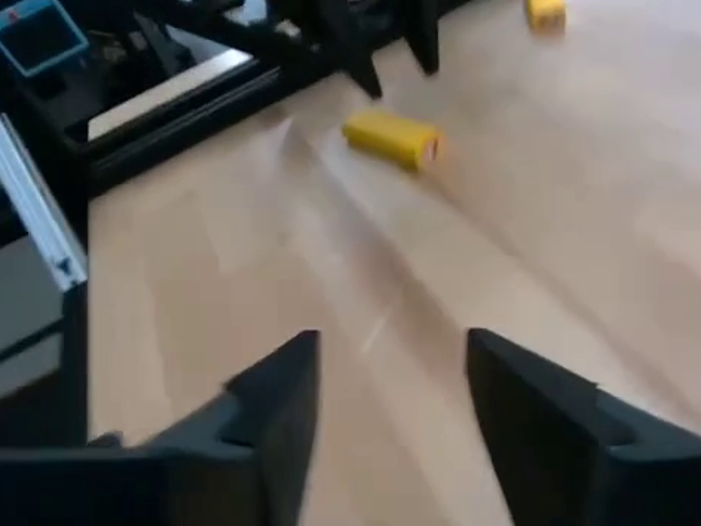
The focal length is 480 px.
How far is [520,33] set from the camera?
1.233 ft

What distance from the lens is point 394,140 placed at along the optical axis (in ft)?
0.999

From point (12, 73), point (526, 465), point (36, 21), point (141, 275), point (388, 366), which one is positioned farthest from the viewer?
point (36, 21)

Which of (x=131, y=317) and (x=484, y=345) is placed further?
(x=131, y=317)

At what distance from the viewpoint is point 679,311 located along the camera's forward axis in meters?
0.188

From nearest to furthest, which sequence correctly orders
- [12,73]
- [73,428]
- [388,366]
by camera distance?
[388,366], [73,428], [12,73]

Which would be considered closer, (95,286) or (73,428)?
(73,428)

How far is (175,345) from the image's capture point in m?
0.261

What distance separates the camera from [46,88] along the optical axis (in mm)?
2099

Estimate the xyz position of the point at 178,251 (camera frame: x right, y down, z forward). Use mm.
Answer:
(-114, -7, 318)

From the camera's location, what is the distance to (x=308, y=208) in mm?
306

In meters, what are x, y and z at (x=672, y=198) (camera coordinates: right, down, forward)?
(0.153, -0.031, 0.226)

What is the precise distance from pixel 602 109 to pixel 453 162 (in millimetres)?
93

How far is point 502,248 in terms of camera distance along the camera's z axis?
0.777ft

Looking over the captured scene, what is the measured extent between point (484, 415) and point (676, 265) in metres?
0.157

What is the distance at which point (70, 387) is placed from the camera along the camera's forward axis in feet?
0.868

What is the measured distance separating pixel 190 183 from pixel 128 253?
0.243 feet

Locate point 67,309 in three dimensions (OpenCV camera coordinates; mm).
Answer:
(-186, 31, 313)

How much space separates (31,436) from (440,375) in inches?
8.34

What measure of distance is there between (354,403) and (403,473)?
0.121 feet

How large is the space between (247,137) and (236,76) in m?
0.077

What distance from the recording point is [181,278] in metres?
0.299

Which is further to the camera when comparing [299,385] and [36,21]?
[36,21]
